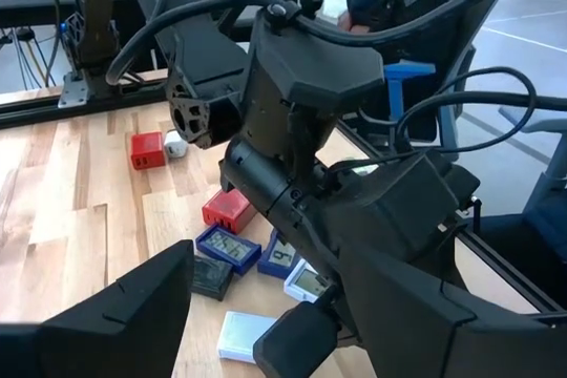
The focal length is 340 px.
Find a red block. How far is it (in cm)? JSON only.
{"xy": [228, 210], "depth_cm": 37.3}
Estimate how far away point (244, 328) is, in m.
0.279
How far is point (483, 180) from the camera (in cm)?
164.7
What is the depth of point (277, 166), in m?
0.225
